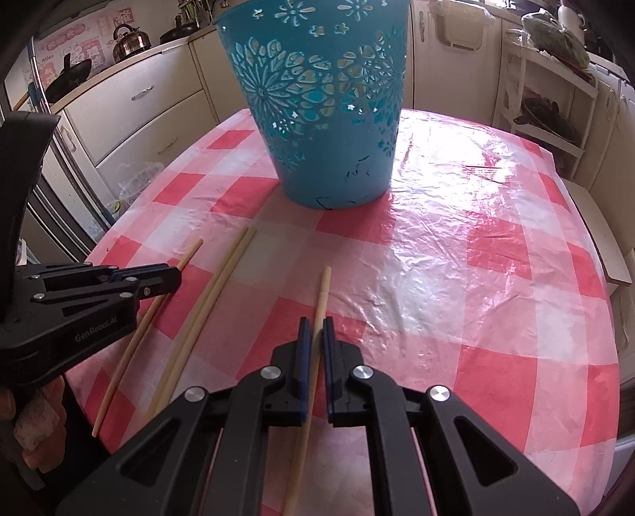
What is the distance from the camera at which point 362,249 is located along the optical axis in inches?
6.31

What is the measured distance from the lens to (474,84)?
0.622m

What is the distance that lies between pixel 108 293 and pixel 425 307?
17.2 centimetres

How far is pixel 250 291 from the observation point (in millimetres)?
152

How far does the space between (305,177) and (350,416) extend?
0.149m

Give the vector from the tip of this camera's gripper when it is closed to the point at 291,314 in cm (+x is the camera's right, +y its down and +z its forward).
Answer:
(-1.6, -0.8, 1.0)

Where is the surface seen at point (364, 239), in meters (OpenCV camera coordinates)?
(0.033, -0.018, 0.165)

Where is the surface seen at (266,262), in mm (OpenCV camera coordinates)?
(-35, -3, 165)

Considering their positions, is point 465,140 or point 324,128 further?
point 465,140

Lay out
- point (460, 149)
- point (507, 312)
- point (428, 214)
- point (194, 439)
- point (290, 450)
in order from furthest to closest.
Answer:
point (460, 149) > point (428, 214) > point (507, 312) > point (290, 450) > point (194, 439)

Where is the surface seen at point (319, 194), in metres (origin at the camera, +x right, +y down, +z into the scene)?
(0.001, -0.053, 0.176)

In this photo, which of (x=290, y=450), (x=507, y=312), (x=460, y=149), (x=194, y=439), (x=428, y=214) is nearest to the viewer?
(x=194, y=439)

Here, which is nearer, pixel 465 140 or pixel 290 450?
pixel 290 450

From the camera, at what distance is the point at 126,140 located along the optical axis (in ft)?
2.393

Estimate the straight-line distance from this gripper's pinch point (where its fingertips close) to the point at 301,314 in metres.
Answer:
0.016

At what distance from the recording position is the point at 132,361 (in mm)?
127

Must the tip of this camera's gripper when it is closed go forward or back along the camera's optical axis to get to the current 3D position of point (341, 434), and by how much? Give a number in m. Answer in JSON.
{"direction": "back", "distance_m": 0.034}

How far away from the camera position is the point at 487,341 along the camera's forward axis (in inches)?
4.22

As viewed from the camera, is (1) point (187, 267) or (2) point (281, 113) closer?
(2) point (281, 113)

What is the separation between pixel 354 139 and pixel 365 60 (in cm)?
5.3

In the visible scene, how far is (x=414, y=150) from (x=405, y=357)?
0.701 feet

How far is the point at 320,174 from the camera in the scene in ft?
0.522

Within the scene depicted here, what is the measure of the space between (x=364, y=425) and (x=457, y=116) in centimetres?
117.0

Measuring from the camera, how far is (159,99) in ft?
2.622

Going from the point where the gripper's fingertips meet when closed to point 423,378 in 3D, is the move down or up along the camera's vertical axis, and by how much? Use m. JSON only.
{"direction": "down", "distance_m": 0.020}

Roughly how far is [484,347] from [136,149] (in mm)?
1296

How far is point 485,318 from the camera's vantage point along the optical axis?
115 millimetres
